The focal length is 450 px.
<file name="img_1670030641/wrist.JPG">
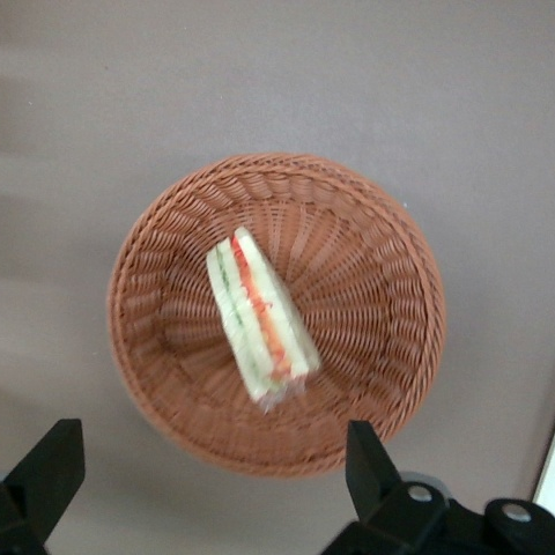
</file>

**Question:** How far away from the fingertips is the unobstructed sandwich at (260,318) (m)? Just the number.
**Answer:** 0.183

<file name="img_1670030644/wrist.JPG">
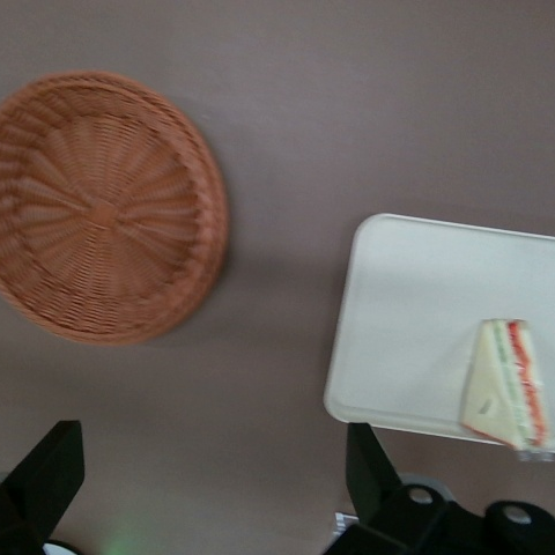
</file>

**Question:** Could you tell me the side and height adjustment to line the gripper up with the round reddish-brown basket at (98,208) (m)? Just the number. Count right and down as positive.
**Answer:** (-0.163, -0.078)

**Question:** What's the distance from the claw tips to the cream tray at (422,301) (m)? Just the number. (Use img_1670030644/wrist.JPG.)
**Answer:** 0.429

